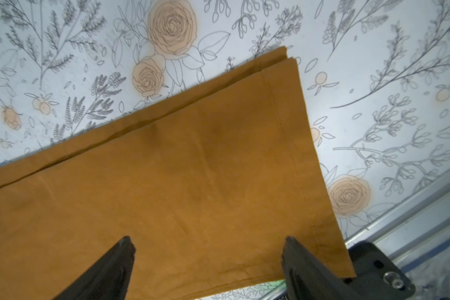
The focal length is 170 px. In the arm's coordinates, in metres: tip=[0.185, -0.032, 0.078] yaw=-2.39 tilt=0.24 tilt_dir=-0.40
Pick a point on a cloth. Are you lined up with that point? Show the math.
Cloth: pixel (197, 176)
Spot straight below the gripper: (215, 190)
Error right in the image: about -0.017 m
Error up in the image: about 0.011 m
Image right, in the arm's axes = (cos(yaw), sin(yaw)) = (cos(-2.39), sin(-2.39)) = (-0.731, -0.683)
Image up, in the arm's axes = (-sin(yaw), cos(yaw)) = (0.683, -0.731)
Move = error right * image right + error up * image up = -0.017 * (-0.731, -0.683) + 0.011 * (0.683, -0.731) = (0.020, 0.004) m
Goal = tip + move = (0.185, -0.032) + (0.020, 0.004) = (0.205, -0.028) m
Distance to move = sqrt(0.020^2 + 0.004^2) = 0.02040 m
Lined up (within 0.02 m)? 0.02040 >= 0.02, so no
